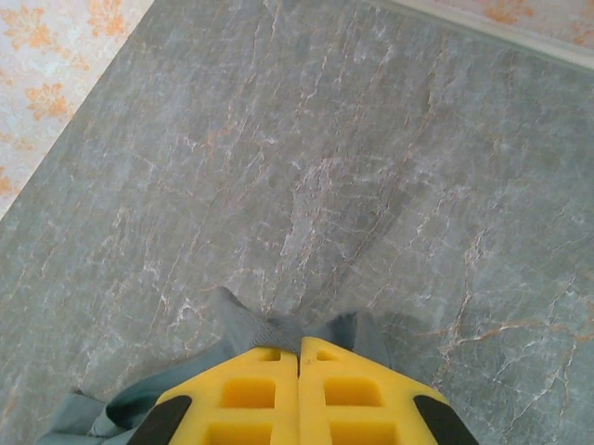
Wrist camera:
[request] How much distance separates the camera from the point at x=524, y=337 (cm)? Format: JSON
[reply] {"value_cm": 23.4}
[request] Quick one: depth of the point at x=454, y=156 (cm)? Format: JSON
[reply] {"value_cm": 28.3}
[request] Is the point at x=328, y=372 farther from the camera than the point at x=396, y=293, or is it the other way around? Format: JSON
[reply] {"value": "point at x=396, y=293"}
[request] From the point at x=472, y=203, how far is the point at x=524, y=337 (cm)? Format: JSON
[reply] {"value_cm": 9.7}
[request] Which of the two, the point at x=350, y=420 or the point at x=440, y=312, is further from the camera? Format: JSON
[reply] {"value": "point at x=440, y=312"}
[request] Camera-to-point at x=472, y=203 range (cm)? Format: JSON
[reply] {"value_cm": 26.8}
